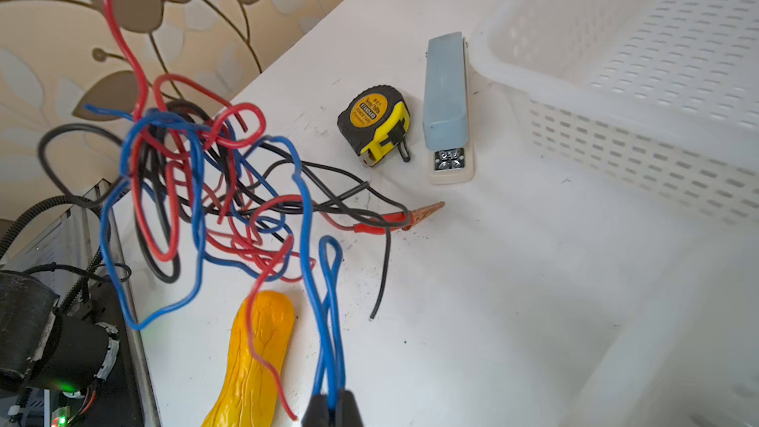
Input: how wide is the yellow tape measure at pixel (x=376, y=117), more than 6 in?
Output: No
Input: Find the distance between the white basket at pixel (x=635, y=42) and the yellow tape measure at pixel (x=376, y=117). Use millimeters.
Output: 233 mm
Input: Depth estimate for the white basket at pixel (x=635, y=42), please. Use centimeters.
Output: 29.3 cm
